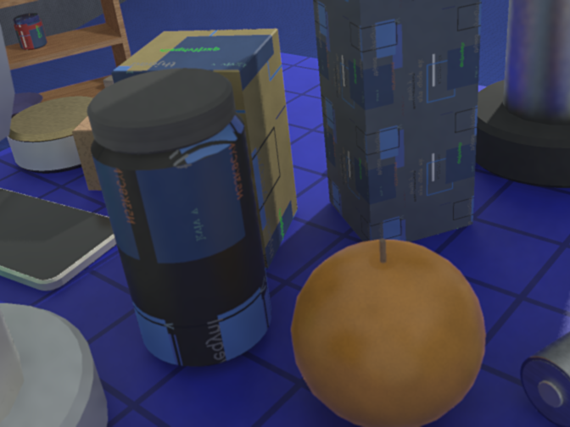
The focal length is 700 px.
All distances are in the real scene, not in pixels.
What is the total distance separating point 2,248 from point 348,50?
258 mm

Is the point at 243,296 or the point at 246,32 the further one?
the point at 246,32

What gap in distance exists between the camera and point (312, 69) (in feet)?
2.306

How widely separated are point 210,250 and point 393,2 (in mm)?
154

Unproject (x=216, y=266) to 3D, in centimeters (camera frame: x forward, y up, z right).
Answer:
(31.8, -2.4, -3.1)

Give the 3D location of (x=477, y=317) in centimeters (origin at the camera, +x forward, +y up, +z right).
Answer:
(28.3, -4.2, 7.7)

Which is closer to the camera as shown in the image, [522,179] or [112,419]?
[112,419]

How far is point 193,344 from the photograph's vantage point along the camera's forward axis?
1.106 ft

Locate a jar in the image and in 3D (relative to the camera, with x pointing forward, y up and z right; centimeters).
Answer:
[183, 213], at (29.9, 0.0, -4.3)

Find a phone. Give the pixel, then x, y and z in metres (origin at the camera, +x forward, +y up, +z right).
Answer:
[33,236], at (0.463, -0.016, -0.168)

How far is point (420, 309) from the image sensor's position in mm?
268

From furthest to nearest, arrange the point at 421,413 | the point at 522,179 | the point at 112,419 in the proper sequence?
the point at 522,179 → the point at 112,419 → the point at 421,413

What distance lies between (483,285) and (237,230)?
14.9cm

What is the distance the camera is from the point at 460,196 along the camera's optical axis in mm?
422

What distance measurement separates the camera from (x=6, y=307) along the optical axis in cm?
35.3

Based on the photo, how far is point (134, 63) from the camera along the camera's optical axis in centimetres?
38.0

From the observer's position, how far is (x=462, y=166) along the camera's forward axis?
0.412m

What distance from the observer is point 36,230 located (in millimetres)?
470

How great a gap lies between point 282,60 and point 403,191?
367mm

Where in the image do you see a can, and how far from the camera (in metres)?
(47, 135), 0.543 metres
